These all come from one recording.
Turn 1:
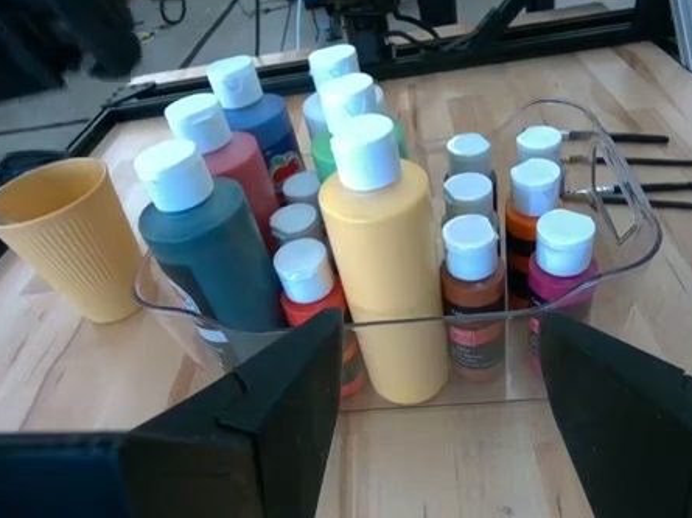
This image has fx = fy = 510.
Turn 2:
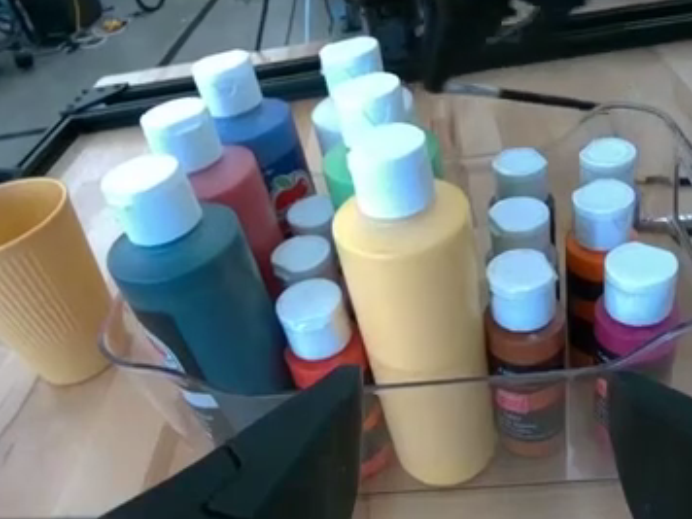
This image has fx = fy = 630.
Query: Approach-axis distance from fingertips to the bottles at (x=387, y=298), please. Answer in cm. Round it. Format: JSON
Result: {"answer_cm": 10}
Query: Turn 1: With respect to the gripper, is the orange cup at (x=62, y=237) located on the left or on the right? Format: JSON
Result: {"answer": "left"}
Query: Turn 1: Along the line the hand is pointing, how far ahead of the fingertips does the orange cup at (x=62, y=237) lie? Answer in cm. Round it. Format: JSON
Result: {"answer_cm": 21}
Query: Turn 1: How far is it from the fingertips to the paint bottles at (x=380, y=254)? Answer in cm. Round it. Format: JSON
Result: {"answer_cm": 11}
